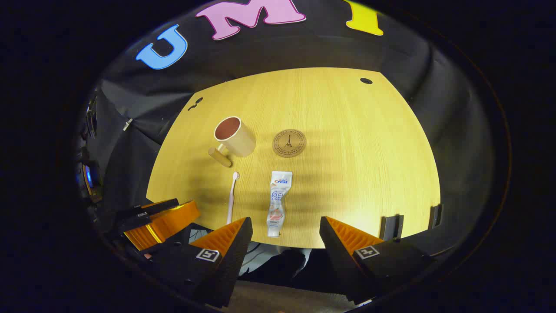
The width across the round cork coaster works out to 8.8 cm.
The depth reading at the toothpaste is 30.9 cm.
